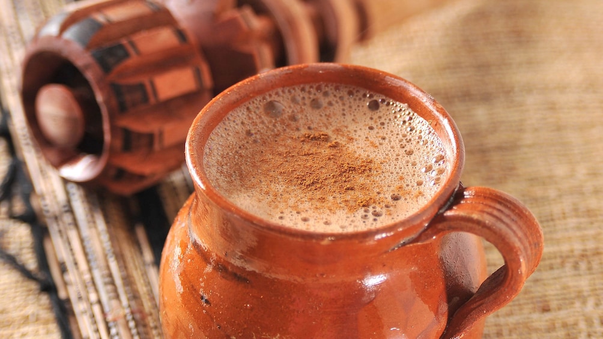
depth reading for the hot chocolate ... 27.2 cm
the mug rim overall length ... 8.0 cm
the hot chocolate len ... 7.2 cm
